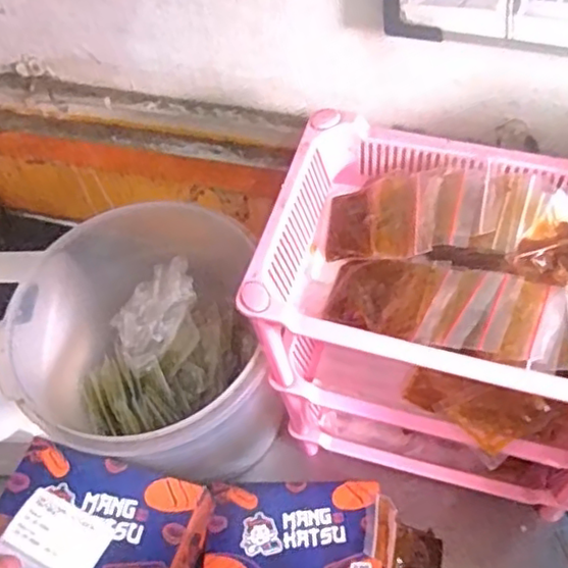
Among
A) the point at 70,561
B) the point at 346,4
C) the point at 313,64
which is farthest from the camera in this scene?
the point at 313,64

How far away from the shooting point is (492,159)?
1.715 ft

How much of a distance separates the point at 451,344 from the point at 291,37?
303mm

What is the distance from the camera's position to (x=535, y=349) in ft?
1.388

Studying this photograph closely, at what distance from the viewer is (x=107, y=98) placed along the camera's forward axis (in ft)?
2.258

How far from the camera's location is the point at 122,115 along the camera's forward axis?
0.711m

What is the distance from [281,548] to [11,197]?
23.97 inches

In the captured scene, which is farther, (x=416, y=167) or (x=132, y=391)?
(x=132, y=391)

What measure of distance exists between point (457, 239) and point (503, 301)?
6.3cm

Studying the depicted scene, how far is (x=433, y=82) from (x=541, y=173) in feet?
0.404

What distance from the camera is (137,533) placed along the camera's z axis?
56.6cm

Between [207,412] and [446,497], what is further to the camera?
[446,497]

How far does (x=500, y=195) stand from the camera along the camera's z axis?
501mm

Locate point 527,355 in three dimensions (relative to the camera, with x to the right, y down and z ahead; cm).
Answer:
(16.1, 4.7, 42.2)

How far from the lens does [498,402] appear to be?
56.6 cm

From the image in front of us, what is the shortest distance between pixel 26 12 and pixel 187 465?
0.457 m

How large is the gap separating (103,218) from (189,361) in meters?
0.180

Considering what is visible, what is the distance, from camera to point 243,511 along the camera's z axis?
66.8cm

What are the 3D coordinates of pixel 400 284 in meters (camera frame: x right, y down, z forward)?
(0.089, 0.001, 0.494)

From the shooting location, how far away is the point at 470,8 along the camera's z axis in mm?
481

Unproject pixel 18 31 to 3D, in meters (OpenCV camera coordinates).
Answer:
(-0.255, -0.243, 0.673)

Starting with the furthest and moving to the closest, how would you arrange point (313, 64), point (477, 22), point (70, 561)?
point (313, 64)
point (477, 22)
point (70, 561)
